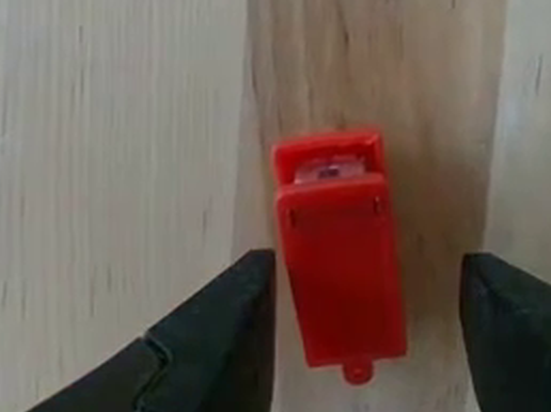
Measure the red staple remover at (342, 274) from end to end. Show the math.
True size ≈ 4.1 cm
Edges: (323, 134), (358, 384)
Size in pixels = √((358 - 323)² + (384 - 134)²) = 252 px
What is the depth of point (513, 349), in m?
0.084
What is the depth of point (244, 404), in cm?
8.1
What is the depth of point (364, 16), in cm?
11.6
